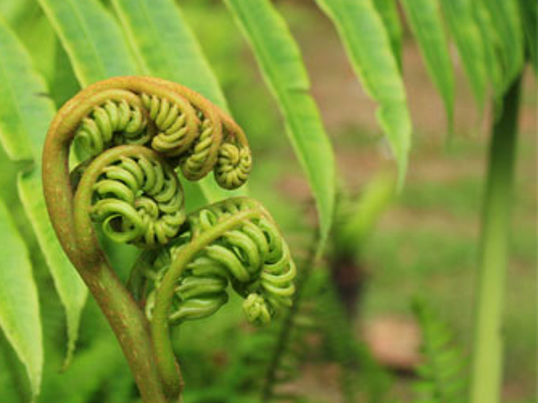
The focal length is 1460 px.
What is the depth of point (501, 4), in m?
0.52
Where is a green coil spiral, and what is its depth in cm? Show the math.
Position in the image: (152, 207)
Endpoints: (84, 91), (255, 323)
Apparent span = sqrt((255 - 84)^2 + (323 - 91)^2) = 288 px
Real span: about 6.4 cm
Depth = focal length * real span / apparent span = 1460 * 6.4 / 288 = 32.4 cm
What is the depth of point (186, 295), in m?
0.33
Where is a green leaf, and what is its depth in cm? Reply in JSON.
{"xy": [20, 132], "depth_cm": 42.0}
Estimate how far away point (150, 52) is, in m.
0.43
